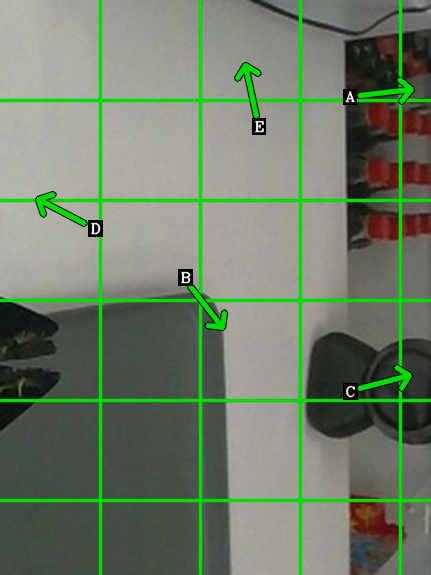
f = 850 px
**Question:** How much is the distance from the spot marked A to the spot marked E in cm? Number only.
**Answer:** 64.7

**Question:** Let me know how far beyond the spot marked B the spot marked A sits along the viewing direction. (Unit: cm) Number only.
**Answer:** 60.0

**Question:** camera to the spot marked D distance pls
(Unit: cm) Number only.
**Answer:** 45.7

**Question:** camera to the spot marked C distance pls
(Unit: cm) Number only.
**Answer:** 73.6

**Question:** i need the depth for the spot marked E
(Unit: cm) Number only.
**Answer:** 65.3

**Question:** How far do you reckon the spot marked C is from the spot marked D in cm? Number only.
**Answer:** 40.5

